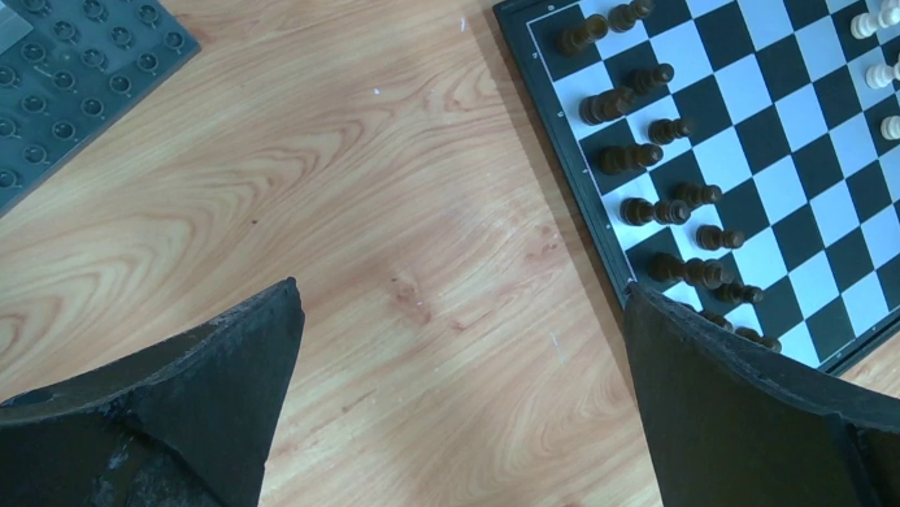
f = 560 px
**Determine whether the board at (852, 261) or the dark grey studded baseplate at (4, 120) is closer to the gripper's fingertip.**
dark grey studded baseplate

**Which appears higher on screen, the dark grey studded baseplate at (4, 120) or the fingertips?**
the dark grey studded baseplate at (4, 120)

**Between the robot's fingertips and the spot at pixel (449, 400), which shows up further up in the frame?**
the robot's fingertips

